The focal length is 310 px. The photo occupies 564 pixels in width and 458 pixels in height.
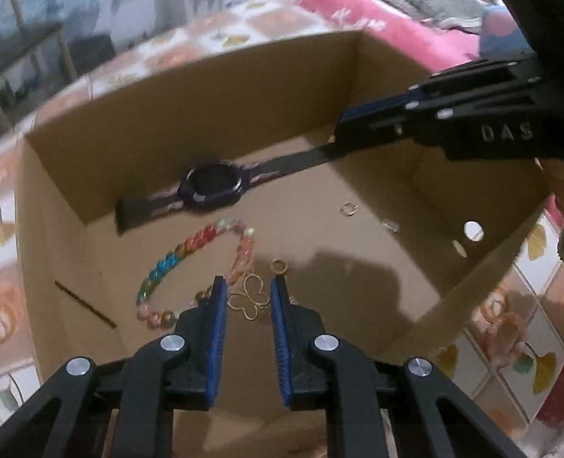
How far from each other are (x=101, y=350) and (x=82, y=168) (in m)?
0.132

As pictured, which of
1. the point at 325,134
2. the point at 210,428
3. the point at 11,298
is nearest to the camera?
the point at 210,428

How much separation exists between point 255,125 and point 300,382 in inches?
9.23

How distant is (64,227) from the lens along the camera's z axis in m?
0.175

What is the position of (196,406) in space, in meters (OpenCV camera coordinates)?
(-0.019, 0.043, 0.063)

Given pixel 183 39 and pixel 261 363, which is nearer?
pixel 261 363

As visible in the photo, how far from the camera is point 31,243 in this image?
0.382 ft

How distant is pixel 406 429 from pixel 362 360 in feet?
0.073

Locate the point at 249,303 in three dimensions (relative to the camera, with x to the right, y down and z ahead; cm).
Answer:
(-2.2, 5.1, 20.8)

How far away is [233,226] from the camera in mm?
242

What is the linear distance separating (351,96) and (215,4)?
1640mm

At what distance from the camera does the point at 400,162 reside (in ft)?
0.887

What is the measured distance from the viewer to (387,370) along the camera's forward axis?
0.240 feet

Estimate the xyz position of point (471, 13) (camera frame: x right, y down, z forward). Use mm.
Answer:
(567, -591, 588)

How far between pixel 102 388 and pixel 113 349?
0.126 m

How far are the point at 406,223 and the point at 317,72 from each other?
0.155 meters

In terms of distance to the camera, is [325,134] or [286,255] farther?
[325,134]

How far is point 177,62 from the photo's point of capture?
0.392m

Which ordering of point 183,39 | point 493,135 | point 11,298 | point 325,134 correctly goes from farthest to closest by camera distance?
point 183,39 → point 325,134 → point 11,298 → point 493,135

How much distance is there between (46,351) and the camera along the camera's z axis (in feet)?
0.290

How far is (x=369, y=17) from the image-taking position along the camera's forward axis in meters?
0.458

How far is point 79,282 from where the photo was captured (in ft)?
0.530

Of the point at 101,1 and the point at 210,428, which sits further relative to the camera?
the point at 101,1
